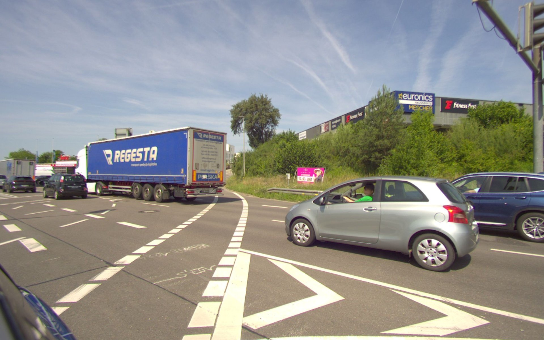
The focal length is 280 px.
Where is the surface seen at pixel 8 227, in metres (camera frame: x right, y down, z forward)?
(-7.51, 1.64, 8.19)

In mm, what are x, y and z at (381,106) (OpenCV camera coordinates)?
(10433, -5575, 25912)

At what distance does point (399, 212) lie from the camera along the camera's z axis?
4730mm

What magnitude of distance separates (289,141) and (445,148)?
18.8 metres

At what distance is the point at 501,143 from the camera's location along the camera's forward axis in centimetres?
2436

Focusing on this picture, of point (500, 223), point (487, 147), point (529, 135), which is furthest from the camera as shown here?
point (487, 147)

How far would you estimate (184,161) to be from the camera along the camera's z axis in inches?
569

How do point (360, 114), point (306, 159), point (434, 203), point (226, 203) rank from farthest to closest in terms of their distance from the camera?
point (360, 114)
point (306, 159)
point (226, 203)
point (434, 203)

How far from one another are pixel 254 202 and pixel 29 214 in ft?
35.4

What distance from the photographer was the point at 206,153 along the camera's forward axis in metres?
14.2

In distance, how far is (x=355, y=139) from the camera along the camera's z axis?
28124 millimetres

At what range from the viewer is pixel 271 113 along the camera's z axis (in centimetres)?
5271

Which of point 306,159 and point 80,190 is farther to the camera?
point 306,159

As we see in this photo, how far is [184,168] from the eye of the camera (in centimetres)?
1438

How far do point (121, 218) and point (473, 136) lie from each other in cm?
2778

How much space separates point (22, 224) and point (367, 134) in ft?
78.0

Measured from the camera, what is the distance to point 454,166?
25.3 metres

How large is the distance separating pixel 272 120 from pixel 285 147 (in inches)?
899

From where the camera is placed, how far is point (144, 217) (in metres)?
10.5

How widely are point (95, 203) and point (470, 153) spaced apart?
94.7ft

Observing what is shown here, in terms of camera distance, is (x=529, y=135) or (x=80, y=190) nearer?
(x=80, y=190)

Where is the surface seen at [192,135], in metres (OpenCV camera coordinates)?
(-3.76, -1.62, 14.10)

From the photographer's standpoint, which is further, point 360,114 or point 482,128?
point 360,114
